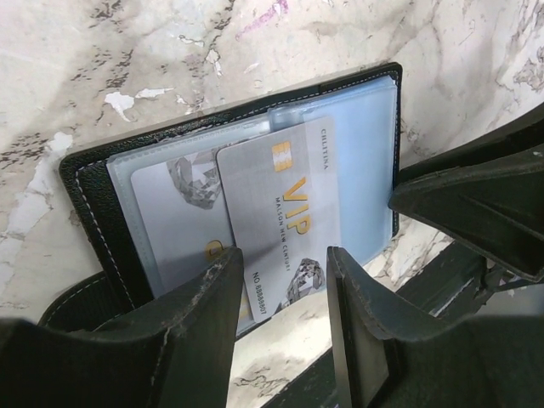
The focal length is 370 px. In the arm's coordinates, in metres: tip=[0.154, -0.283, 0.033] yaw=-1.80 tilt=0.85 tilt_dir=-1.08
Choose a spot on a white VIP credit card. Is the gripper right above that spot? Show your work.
White VIP credit card: at (279, 180)
Where the gripper would land: (270, 245)
Gap right in the image ~ 0.005 m
Gap up in the image ~ 0.029 m
Image right, in the arm's axes = (cos(yaw), sin(yaw)) = (cos(-1.80), sin(-1.80)) = (-0.227, -0.974)
Image up, in the arm's axes = (-sin(yaw), cos(yaw)) = (0.974, -0.227)
Move = gap right * image right + gap up * image up = 0.005 * (-0.227, -0.974) + 0.029 * (0.974, -0.227) = (0.027, -0.011) m
Goal = tip + move = (0.154, -0.283) + (0.027, -0.011) = (0.181, -0.294) m
Distance to move = sqrt(0.027**2 + (-0.011)**2) = 0.029 m
Lined up (within 0.02 m)? 0.029 >= 0.02, so no
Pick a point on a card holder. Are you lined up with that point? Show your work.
Card holder: at (87, 178)
Where the gripper would land: (270, 245)
Gap right in the image ~ -0.062 m
Gap up in the image ~ 0.040 m
Image right, in the arm's axes = (cos(yaw), sin(yaw)) = (cos(-1.80), sin(-1.80)) = (-0.227, -0.974)
Image up, in the arm's axes = (-sin(yaw), cos(yaw)) = (0.974, -0.227)
Move = gap right * image right + gap up * image up = -0.062 * (-0.227, -0.974) + 0.040 * (0.974, -0.227) = (0.053, 0.051) m
Goal = tip + move = (0.154, -0.283) + (0.053, 0.051) = (0.207, -0.232) m
Distance to move = sqrt(0.053**2 + 0.051**2) = 0.074 m
Lined up (within 0.02 m)? 0.074 >= 0.02, so no
